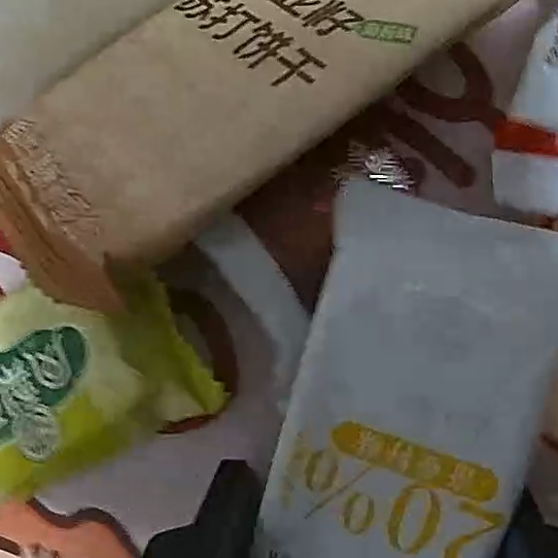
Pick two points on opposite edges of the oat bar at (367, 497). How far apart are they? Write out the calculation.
Actual size ~ 4.0 cm
Opposite edges: (271, 470), (503, 536)
Apparent size = sqrt((503 - 271)**2 + (536 - 470)**2) = 241 px
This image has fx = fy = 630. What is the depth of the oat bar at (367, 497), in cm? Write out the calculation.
Depth = focal length * actual size / apparent size = 630 * 4.0 / 241 = 10.5 cm
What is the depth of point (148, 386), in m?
0.12
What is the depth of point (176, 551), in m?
0.09
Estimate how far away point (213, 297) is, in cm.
13.3
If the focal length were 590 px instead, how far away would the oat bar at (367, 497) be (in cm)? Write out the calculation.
Depth = focal length * actual size / apparent size = 590 * 4.0 / 241 = 9.8 cm
